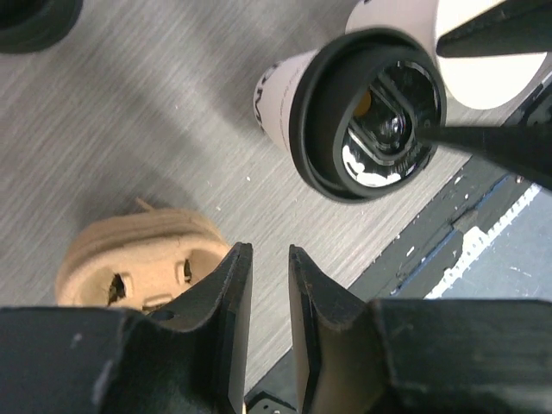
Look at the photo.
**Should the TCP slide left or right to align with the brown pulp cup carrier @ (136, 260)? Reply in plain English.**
The brown pulp cup carrier @ (136, 260)? left.

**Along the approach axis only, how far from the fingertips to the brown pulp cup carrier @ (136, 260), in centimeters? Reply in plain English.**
Still 1.5 cm.

